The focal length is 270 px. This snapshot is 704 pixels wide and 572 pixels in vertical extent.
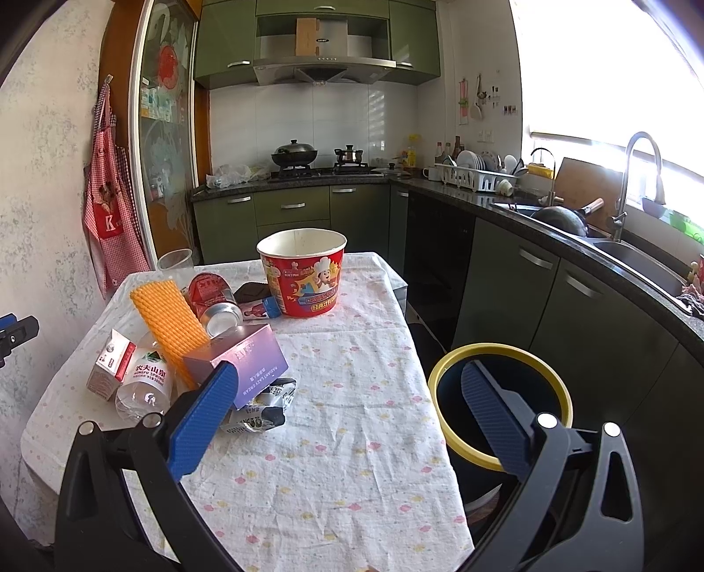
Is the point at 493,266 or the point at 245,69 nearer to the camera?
the point at 493,266

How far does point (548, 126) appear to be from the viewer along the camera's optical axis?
0.911 metres

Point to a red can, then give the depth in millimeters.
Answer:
(214, 295), 347 millimeters

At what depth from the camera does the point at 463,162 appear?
53.60 inches

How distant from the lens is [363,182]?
1.581 m

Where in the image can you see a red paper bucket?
[304,277]

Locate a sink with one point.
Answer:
(634, 260)

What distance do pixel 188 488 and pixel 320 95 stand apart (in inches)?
88.52

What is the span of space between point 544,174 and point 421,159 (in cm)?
114.3

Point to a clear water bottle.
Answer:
[143,383]

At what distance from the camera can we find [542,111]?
0.909 metres

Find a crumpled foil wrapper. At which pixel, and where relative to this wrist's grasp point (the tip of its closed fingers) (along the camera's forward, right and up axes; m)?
(260,409), offset (0.081, -0.079, -0.069)

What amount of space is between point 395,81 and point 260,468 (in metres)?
2.412

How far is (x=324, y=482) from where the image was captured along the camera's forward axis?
18.7 cm

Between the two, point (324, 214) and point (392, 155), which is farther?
point (392, 155)

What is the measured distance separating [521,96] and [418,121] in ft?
3.472

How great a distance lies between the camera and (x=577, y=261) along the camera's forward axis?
1.571 feet

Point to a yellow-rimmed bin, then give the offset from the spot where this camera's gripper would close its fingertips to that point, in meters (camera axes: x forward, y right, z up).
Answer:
(539, 387), offset (0.209, 0.307, -0.124)

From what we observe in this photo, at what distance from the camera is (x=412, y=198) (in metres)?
1.343

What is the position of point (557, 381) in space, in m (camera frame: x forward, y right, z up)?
(0.308, 0.321, -0.144)

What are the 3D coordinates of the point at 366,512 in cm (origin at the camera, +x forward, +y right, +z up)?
(16.0, 1.4, -17.9)

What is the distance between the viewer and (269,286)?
15.86 inches

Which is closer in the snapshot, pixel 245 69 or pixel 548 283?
pixel 548 283
